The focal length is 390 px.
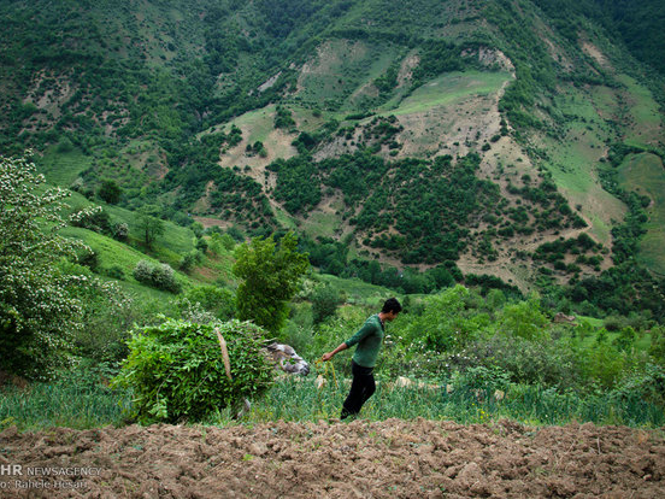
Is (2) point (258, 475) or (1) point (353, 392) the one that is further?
(1) point (353, 392)

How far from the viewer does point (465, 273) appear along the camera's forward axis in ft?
222

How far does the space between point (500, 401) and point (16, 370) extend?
9710 millimetres

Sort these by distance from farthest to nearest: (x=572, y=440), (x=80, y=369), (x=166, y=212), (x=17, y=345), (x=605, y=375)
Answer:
(x=166, y=212) → (x=605, y=375) → (x=80, y=369) → (x=17, y=345) → (x=572, y=440)

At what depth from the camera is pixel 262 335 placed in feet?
18.6

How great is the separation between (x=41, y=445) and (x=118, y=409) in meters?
1.66

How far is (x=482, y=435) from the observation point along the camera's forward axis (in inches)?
180

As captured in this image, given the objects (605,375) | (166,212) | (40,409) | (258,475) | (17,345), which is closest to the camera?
(258,475)

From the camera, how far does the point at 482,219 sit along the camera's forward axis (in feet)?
236

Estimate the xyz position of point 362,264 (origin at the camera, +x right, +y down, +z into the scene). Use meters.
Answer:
(5.57, 2.85, 72.78)

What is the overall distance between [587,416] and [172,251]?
4664 cm

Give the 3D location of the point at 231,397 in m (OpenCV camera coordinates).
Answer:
(-1.32, 1.95, 5.16)

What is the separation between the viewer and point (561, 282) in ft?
206

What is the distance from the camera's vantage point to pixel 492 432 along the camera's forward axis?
191 inches

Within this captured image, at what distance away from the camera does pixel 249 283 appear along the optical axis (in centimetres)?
2004

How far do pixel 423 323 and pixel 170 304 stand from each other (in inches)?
564

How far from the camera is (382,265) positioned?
7352cm

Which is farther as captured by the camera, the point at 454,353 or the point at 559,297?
the point at 559,297

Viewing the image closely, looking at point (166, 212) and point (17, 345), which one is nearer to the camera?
point (17, 345)

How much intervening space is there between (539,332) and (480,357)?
1407 centimetres

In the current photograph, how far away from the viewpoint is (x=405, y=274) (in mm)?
68887

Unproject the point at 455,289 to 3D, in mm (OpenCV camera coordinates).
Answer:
(7635, 2501, 23873)

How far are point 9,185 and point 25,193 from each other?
40 cm
